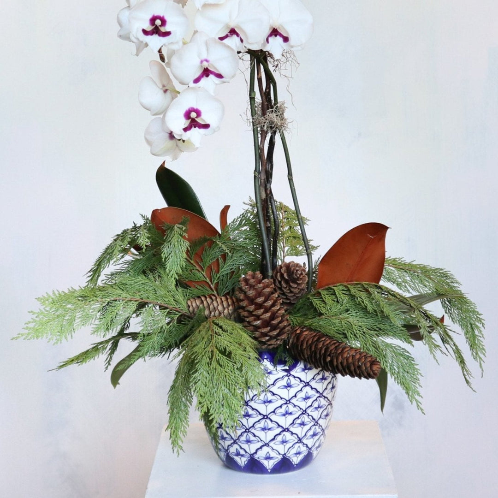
Input: Which one is less deep in the scene, the evergreen branch at pixel 220,371 or the spot at 269,235?
[A] the spot at 269,235
[B] the evergreen branch at pixel 220,371
Output: [B]
Input: How far apart are the green cedar frond at pixel 380,325 and the green orchid stem at pixel 288,168 in real space, point to point?
[A] 0.53 meters
[B] 0.27 meters
Output: [B]
Input: For this image, determine the depth of the green cedar frond at pixel 380,325.
[A] 0.94 meters
[B] 1.50 meters
Output: [B]
Input: What's the range from the camera to the green orchid stem at pixel 288,168?
[A] 1.57 meters
[B] 2.86 meters
[C] 5.21 meters
[D] 0.86 meters
Output: [A]
Input: Could you estimate how far the small pinecone at pixel 331,354 is from the camera?
[A] 2.90 meters
[B] 5.96 meters
[C] 1.41 meters
Output: [C]
